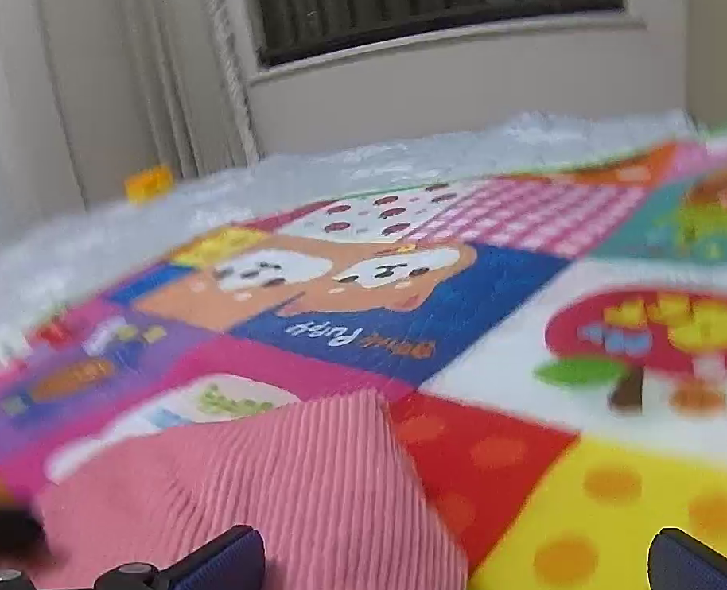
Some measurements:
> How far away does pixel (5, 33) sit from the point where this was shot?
I'd say 168.1 centimetres.
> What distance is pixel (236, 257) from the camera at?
About 62.8 centimetres from the camera.
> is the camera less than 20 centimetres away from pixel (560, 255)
no
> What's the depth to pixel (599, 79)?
I'd say 179.2 centimetres.
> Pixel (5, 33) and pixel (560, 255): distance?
Estimated: 212.0 centimetres.
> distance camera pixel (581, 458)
Its depth is about 22.0 centimetres.
